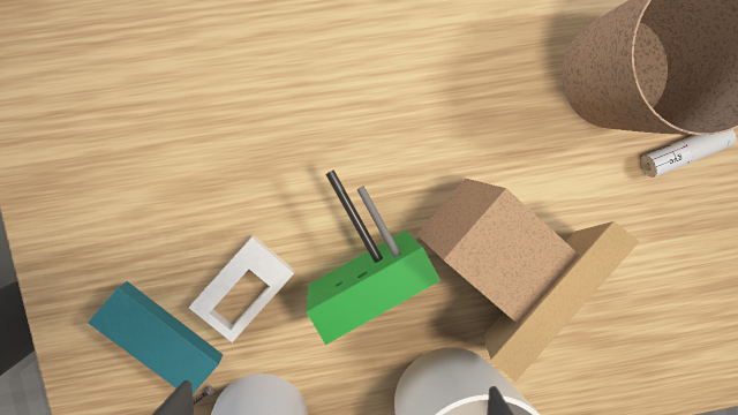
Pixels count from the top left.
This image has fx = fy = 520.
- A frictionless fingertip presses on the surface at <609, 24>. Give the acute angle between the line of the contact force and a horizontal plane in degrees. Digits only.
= 4
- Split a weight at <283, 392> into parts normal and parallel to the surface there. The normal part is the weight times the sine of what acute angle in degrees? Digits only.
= 0
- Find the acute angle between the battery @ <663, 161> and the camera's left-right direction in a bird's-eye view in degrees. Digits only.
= 21
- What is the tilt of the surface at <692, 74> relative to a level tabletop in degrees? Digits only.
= 85
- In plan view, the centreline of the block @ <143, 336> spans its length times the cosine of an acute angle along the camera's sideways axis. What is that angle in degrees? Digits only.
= 41
